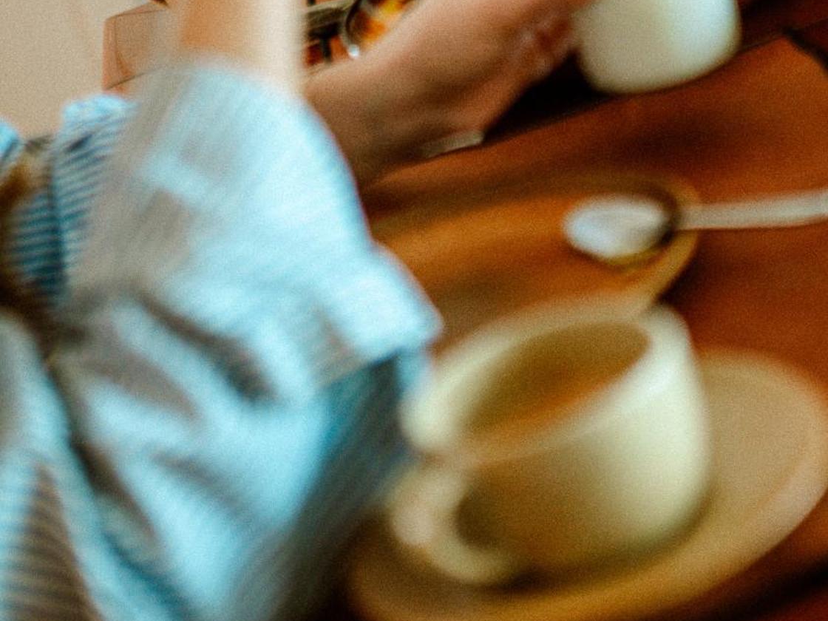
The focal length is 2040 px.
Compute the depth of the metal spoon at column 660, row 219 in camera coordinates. 70.3 centimeters.
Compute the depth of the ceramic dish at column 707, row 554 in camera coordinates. 55.9 centimeters.
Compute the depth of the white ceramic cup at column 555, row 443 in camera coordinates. 55.7 centimeters.
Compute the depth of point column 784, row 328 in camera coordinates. 64.6 centimeters.
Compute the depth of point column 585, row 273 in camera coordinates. 70.4 centimeters.
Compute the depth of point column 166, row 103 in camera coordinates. 64.9 centimeters.
